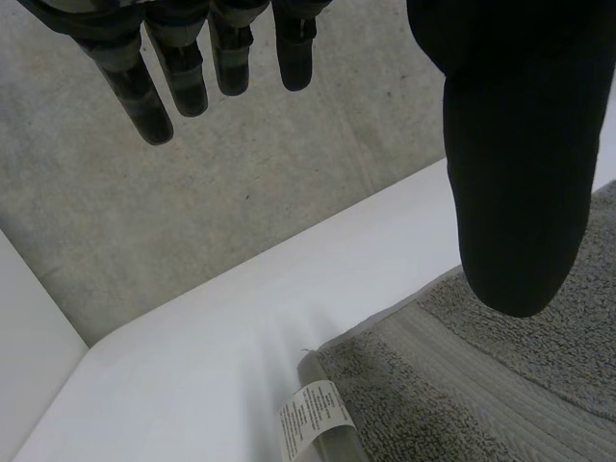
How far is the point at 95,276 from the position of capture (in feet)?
1.906

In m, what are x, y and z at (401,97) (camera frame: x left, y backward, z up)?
(-0.161, -0.655, 0.237)

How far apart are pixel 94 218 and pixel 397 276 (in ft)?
1.497

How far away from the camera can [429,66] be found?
2.155 feet

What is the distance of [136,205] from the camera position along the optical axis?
1.889 ft

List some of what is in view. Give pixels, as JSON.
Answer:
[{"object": "white care label", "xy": [313, 416]}]

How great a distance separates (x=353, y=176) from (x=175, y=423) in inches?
18.39

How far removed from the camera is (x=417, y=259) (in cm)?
38.5

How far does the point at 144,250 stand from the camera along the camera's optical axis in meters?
0.592

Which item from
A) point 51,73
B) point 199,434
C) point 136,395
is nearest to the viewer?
point 199,434

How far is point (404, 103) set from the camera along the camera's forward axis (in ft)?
2.159

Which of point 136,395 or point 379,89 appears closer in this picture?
point 136,395

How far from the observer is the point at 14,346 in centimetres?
49.8

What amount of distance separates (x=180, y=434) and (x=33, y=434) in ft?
0.856

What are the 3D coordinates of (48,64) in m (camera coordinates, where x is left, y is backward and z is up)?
(0.352, -0.506, 0.230)

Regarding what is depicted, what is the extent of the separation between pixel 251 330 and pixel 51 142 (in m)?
0.401

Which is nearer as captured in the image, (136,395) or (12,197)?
(136,395)

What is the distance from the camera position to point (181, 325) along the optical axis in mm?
495
